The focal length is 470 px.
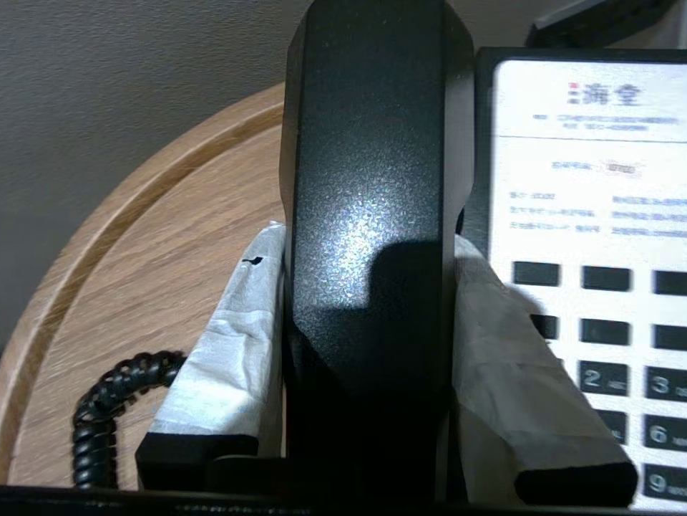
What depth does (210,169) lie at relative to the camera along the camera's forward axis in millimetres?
227

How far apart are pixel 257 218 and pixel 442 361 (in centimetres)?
15.0

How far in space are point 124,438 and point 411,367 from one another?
0.170m

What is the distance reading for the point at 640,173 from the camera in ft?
0.511

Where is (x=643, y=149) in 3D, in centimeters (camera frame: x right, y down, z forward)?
(9.9, -3.6, 15.7)

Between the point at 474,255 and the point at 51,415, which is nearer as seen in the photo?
the point at 474,255

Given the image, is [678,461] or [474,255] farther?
[678,461]

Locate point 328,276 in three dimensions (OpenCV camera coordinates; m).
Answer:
(-0.003, 0.004, 0.090)

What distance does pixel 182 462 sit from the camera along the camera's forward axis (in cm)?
5.9

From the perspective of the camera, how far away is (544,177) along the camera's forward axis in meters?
0.158

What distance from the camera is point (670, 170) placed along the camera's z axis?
0.509ft

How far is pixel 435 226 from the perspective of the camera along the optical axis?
0.089 metres

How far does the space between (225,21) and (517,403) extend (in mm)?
296

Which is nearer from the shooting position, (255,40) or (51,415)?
(51,415)

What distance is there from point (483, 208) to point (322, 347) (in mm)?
92

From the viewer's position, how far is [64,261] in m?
0.215

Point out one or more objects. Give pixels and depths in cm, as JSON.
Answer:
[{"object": "keypad", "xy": [609, 216], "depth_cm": 15.5}, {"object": "black handset", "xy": [374, 143], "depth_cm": 9.2}]

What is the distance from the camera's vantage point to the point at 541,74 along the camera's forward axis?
0.163 m
